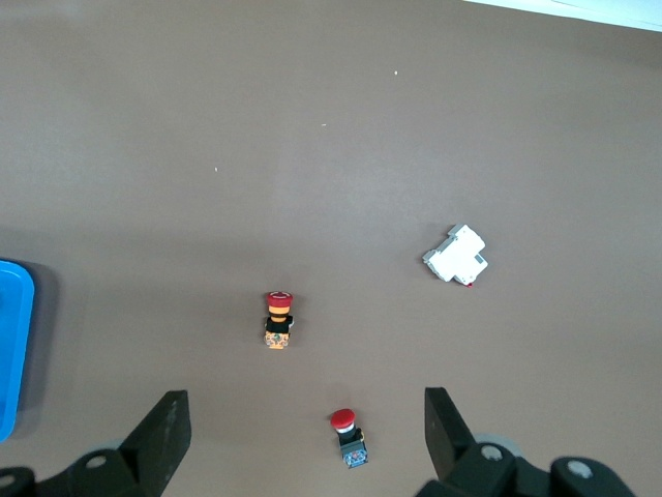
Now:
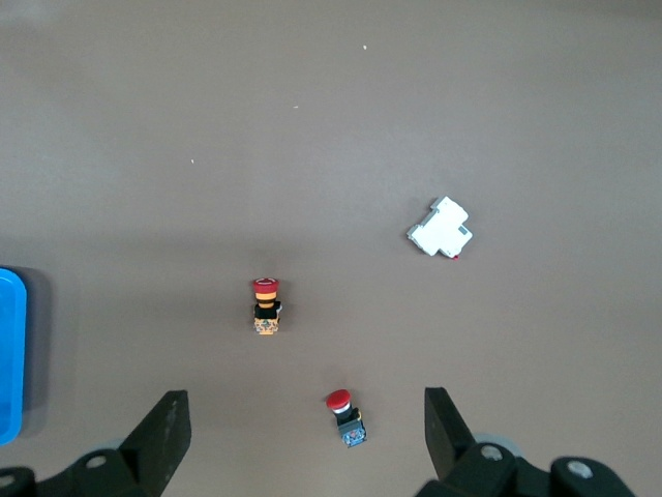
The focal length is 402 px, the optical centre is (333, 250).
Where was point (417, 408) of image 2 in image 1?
[420, 432]
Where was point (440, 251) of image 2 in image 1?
[455, 277]
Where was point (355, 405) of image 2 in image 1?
[358, 425]
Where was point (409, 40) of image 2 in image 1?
[439, 69]
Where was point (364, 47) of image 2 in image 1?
[395, 72]
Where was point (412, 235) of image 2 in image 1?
[429, 260]
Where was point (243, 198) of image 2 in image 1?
[264, 210]
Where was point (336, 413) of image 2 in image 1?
[340, 433]
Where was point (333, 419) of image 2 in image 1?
[336, 439]
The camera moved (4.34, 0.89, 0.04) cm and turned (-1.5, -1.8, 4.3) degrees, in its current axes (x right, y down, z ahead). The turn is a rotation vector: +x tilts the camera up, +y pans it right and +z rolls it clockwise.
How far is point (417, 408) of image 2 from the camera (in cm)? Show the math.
Same point in image 1: (420, 432)
Lens distortion: small
Without the rotation = (420, 432) rotated by (1.5, 1.8, -4.3) degrees = (445, 413)
Shift in x = 445 - 417 = 28 px
Pixels from centre = 445 - 333 = 112 px
Depth = (focal length * move right - pixels from centre * move ahead) / shift = (402 * 4.34 - 112 * 0.04) / 28 = (1744.68 - 4.48) / 28 = 1740.2 / 28 = 62.1 cm
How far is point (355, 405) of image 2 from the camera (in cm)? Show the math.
Same point in image 1: (358, 425)
Lens distortion: small
Without the rotation = (358, 425) rotated by (1.5, 1.8, -4.3) degrees = (383, 410)
Shift in x = 383 - 355 = 28 px
Pixels from centre = 383 - 333 = 50 px
Depth = (focal length * move right - pixels from centre * move ahead) / shift = (402 * 4.34 - 50 * 0.04) / 28 = (1744.68 - 2) / 28 = 1742.68 / 28 = 62.2 cm
